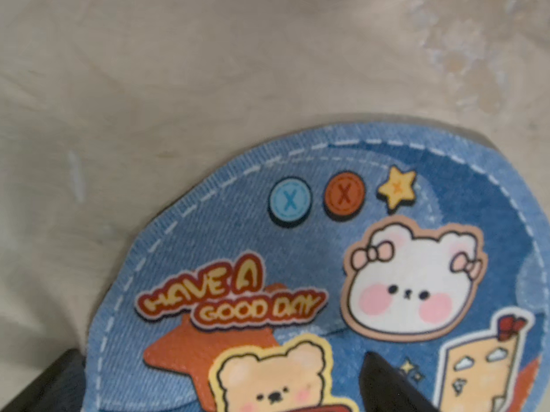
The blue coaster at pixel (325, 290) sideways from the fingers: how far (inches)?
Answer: About 1.1 in right.
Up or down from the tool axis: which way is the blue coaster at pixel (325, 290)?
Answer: Move the gripper up.
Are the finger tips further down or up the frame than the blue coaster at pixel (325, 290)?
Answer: The finger tips are further down in the frame.
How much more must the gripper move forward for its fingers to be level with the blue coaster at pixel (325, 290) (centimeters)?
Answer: 0.7 cm in the pointing direction.
